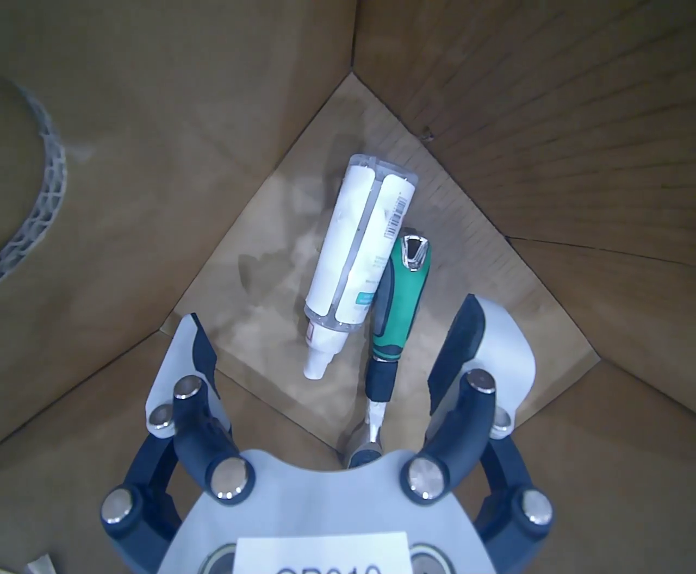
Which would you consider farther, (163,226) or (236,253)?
(236,253)

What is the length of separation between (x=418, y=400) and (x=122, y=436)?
0.654 ft

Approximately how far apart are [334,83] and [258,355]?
0.627 feet

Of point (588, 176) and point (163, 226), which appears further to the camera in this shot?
point (163, 226)

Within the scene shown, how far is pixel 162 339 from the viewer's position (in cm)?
19.6

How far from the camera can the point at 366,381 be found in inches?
8.02

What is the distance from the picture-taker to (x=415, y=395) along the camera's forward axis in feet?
0.72

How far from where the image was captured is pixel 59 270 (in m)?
0.07

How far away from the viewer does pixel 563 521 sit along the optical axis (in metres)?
0.16

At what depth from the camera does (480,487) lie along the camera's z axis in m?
0.22

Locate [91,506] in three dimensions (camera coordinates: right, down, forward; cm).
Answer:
(-10.7, 9.3, 10.3)

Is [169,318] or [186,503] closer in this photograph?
[186,503]

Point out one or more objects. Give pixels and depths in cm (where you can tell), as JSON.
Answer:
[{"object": "green-handled screwdriver", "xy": [404, 294], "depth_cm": 17.0}, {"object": "white tube", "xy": [355, 245], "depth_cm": 14.6}, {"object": "box", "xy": [162, 136]}]

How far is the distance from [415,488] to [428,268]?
134mm

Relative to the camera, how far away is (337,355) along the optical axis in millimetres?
208

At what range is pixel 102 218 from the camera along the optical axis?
0.07m

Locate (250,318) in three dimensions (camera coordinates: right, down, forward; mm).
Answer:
(-69, 25, 199)

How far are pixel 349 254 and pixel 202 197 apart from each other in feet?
0.25
